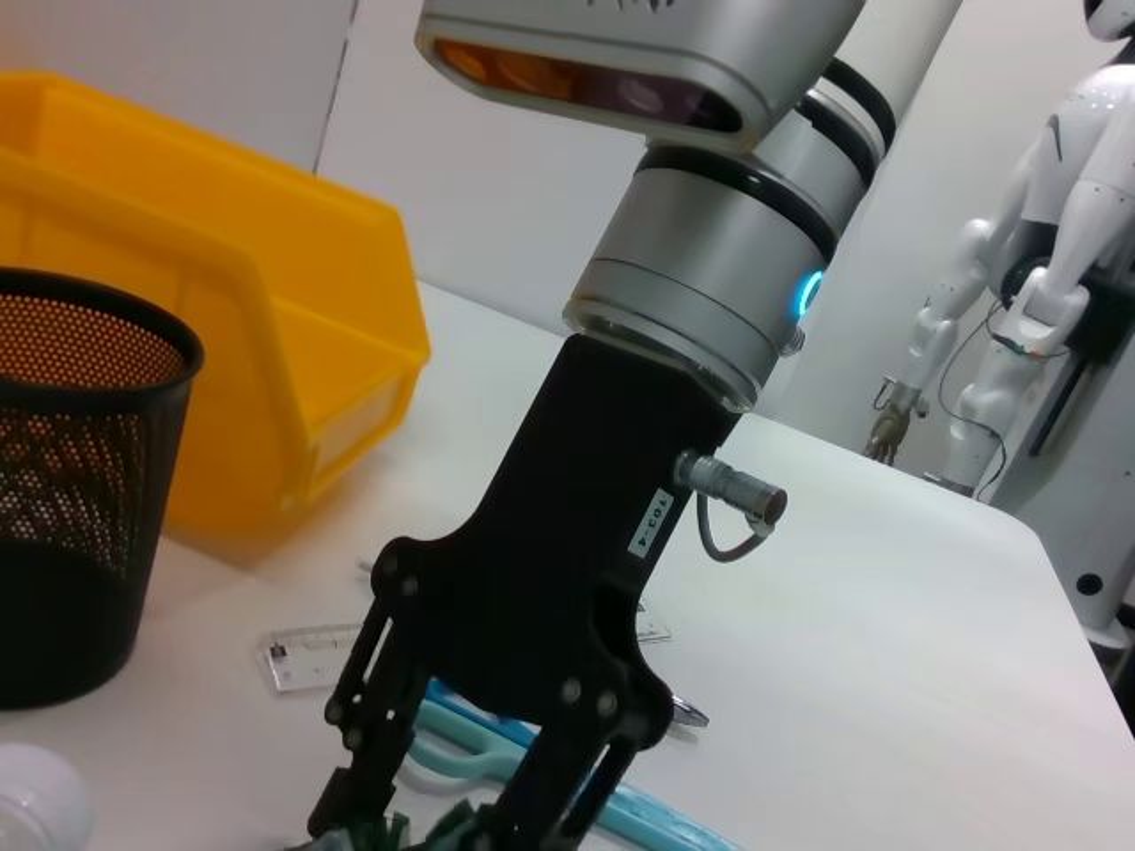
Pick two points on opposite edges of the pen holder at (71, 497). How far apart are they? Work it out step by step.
True span: about 12.3 cm
Opposite edges: (101, 286), (101, 685)
Span in pixels = 685 - 286 = 399 px
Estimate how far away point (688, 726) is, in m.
0.413
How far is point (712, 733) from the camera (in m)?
0.414
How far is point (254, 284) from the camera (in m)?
0.371
